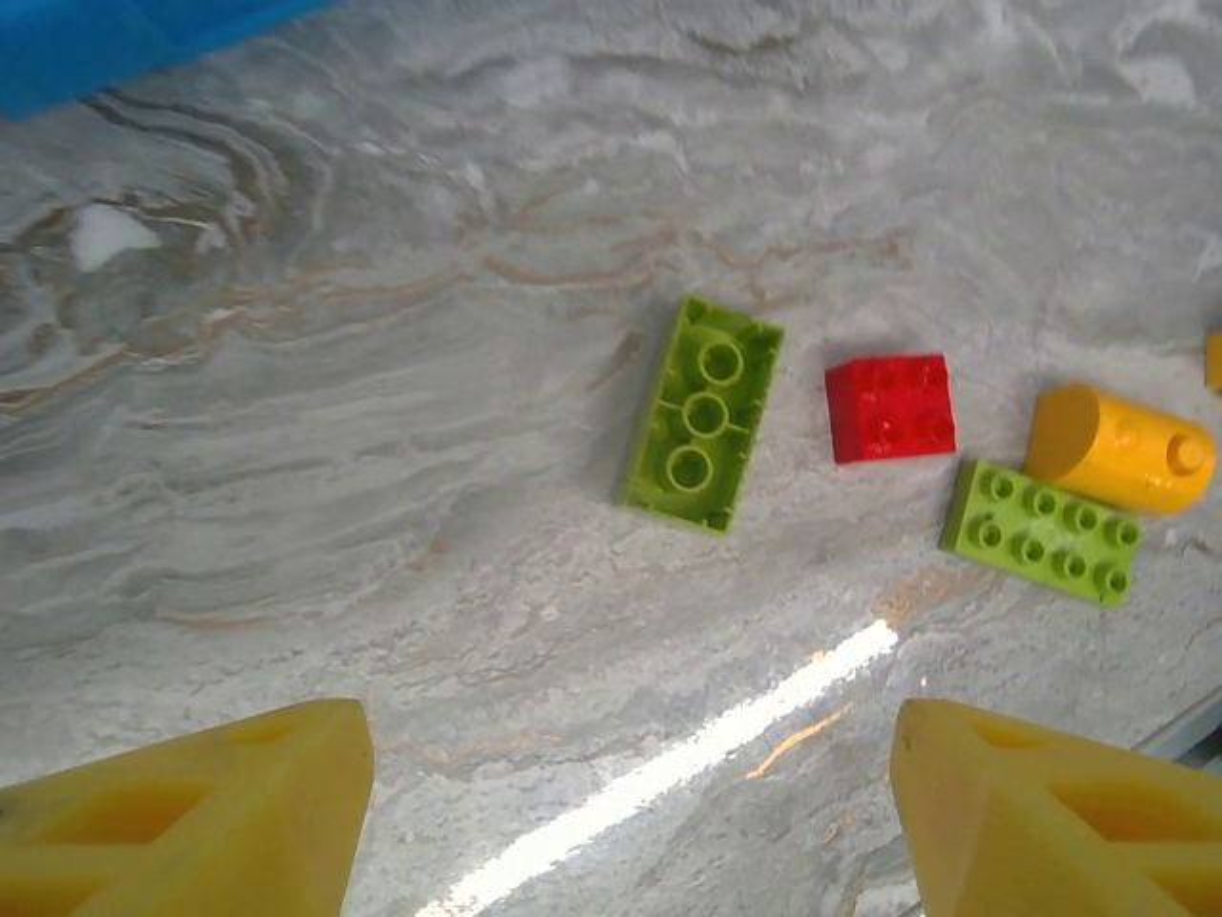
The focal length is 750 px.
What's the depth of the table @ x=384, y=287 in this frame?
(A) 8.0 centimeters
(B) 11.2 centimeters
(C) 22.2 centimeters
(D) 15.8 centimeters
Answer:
(C)
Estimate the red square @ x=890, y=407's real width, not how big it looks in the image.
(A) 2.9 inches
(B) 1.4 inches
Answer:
(B)
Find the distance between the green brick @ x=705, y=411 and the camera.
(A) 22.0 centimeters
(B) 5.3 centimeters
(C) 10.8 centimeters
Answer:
(A)
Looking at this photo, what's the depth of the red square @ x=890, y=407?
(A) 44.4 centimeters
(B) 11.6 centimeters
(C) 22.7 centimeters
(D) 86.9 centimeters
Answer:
(C)
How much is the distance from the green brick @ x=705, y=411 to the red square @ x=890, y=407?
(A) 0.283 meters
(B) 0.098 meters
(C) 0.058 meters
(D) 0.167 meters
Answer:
(C)
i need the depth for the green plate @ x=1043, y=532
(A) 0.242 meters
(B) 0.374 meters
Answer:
(A)
